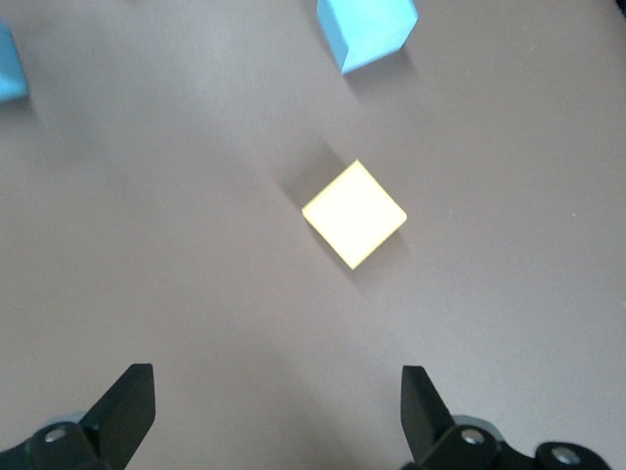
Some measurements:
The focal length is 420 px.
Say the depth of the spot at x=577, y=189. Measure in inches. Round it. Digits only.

16

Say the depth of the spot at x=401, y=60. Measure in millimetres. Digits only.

391

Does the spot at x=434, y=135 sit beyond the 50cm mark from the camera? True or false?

False

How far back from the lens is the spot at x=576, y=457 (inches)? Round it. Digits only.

4

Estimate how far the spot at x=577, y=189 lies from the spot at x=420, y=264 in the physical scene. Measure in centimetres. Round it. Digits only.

17

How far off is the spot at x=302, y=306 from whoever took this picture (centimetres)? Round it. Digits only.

40

